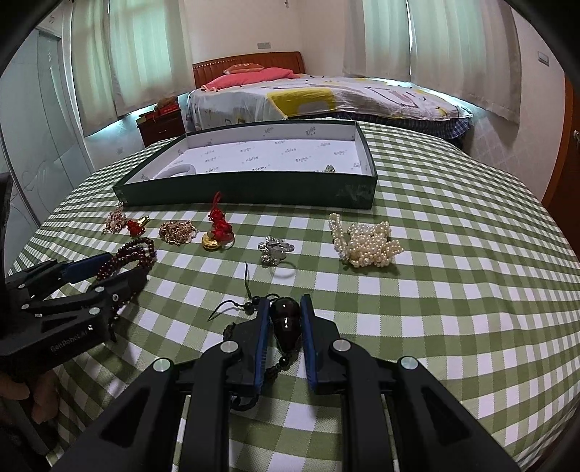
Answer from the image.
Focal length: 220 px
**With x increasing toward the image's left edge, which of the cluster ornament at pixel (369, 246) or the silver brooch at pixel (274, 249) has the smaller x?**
the cluster ornament

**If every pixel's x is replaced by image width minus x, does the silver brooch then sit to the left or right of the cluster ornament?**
right

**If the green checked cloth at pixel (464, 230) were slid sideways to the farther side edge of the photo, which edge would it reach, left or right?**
left

